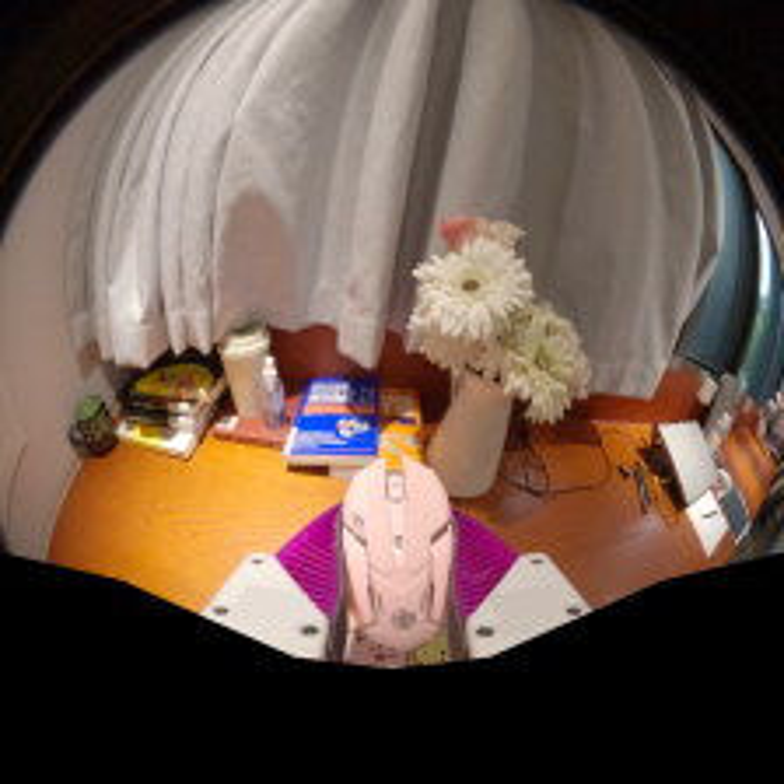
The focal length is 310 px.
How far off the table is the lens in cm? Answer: 39.3cm.
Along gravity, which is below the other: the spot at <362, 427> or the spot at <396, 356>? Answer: The spot at <362, 427>.
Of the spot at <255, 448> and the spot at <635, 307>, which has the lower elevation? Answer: The spot at <255, 448>.
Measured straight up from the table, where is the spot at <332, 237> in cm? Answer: 32.8cm.
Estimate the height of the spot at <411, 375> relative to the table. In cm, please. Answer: 7.2cm.
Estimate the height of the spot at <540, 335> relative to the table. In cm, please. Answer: 28.9cm.
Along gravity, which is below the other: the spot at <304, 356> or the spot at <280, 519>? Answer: The spot at <280, 519>.
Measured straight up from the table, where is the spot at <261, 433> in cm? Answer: 2.3cm.
